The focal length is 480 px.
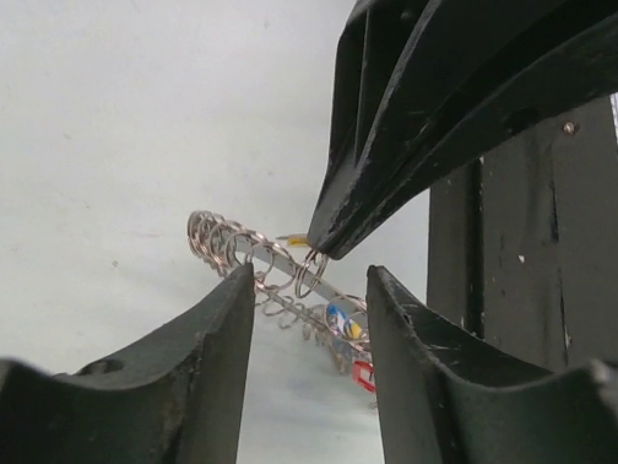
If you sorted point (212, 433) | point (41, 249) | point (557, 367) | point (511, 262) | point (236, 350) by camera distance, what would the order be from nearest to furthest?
point (212, 433) → point (236, 350) → point (557, 367) → point (511, 262) → point (41, 249)

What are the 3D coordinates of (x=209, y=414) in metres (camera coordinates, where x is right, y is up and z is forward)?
(-0.017, -0.032, 0.084)

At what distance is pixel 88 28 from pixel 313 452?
17.50 inches

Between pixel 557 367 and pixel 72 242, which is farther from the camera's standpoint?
pixel 72 242

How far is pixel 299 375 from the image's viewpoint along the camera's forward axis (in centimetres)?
35.2

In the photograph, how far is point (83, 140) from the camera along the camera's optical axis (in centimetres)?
43.0

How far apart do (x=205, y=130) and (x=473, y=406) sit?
40.8 cm

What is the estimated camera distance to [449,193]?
15.60 inches

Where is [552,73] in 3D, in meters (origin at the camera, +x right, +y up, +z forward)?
(0.056, 0.036, 0.107)

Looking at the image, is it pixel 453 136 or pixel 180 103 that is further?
pixel 180 103

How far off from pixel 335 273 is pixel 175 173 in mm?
163

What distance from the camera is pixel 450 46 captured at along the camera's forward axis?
11.0cm

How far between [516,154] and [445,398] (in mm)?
382

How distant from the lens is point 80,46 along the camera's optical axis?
46.9 cm

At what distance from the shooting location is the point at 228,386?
4.06 inches

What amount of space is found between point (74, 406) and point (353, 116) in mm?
139

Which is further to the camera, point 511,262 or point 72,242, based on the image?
point 72,242

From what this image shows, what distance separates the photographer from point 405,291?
120 mm

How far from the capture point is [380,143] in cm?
13.3

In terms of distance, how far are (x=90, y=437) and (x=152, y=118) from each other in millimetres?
425

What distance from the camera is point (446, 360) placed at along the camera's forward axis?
77 mm

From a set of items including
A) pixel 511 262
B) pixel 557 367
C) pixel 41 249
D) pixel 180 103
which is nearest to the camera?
pixel 557 367

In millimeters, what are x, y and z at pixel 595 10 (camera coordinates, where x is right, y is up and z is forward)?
(59, 45, 96)
